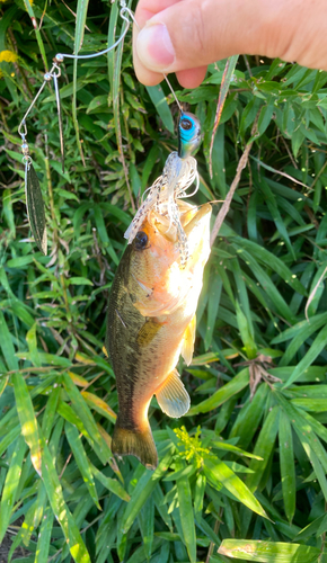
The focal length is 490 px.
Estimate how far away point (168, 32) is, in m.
0.255
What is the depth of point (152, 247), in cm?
29.0
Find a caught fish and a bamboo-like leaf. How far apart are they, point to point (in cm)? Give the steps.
Caught fish: pixel (153, 323), depth ≈ 31.3 cm
Bamboo-like leaf: pixel (288, 466), depth ≈ 45.0 cm
Offset in the image plane ≈ 18.9 cm
Depth offset = 45.0 - 31.3 = 13.7 cm
Straight-line distance = √(offset in the image plane² + depth offset²) = √(18.9² + 13.7²) = 23.3 cm
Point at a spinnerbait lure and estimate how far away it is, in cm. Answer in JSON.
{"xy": [173, 184], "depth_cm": 26.4}
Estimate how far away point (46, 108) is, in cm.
46.2
